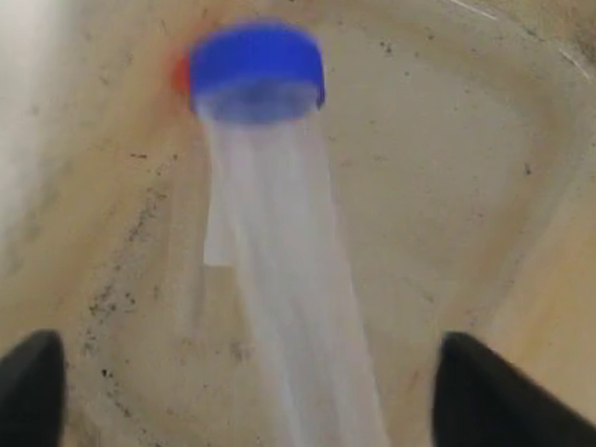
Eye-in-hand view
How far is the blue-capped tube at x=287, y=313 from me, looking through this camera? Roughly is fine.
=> 11 in
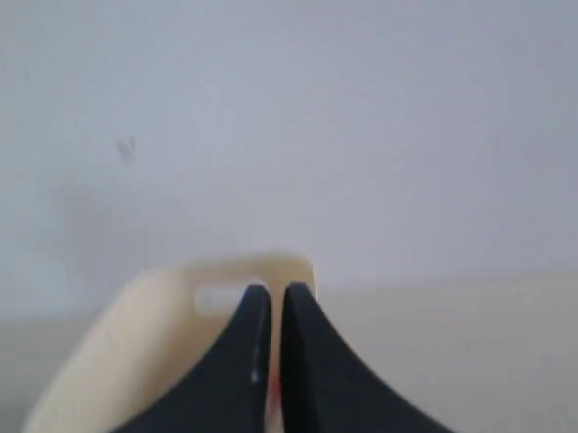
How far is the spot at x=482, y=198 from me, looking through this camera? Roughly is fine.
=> 21 in
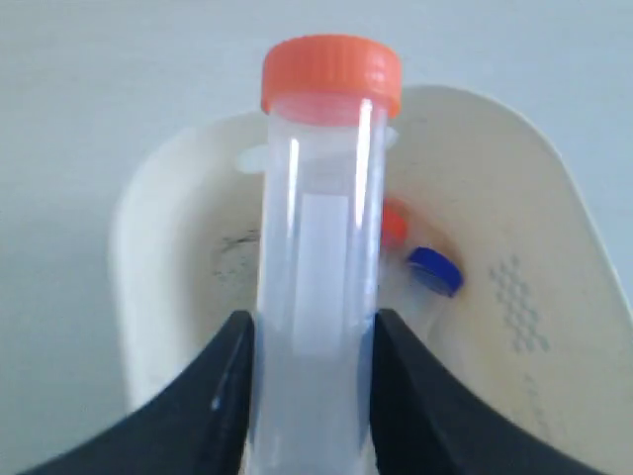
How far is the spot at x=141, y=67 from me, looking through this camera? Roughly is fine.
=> 14 in
